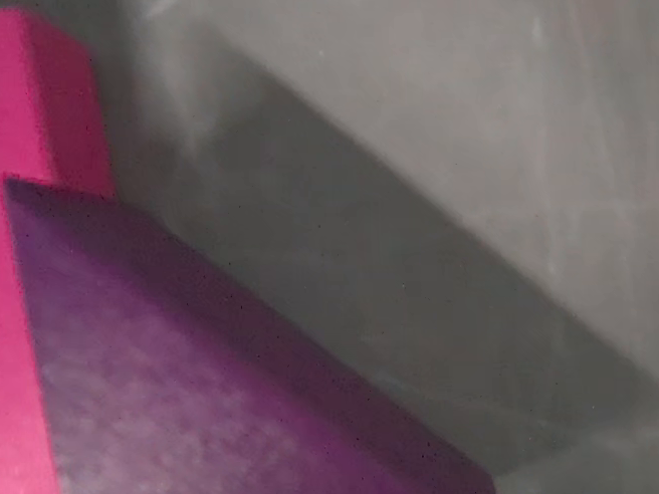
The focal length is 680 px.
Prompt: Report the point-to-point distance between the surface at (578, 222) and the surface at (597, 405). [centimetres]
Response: 2.3

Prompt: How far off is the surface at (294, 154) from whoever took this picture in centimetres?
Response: 9.4

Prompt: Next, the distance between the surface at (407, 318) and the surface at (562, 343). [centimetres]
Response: 2.1

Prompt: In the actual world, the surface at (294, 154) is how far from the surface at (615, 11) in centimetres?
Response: 4.5

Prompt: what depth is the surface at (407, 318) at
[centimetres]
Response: 9.1

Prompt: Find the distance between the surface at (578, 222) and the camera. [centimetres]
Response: 8.9

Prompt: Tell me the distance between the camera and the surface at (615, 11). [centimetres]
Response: 9.0

